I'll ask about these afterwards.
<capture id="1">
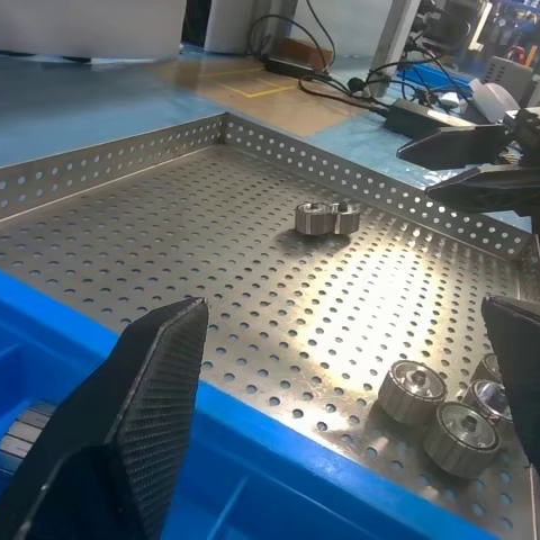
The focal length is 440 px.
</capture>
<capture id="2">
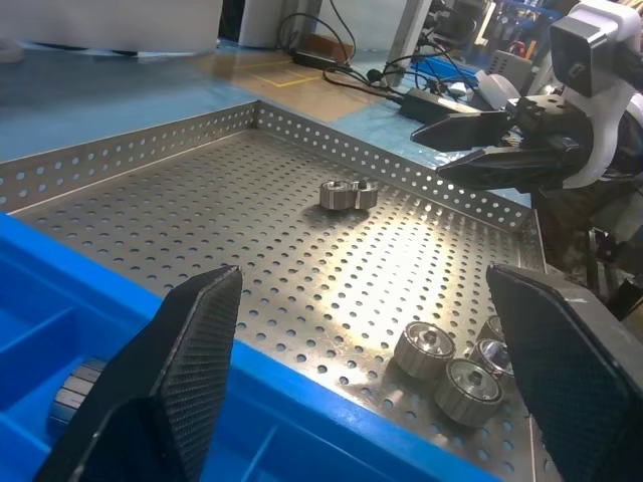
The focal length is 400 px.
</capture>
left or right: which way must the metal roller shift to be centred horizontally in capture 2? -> left
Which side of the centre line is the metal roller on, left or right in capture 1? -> right
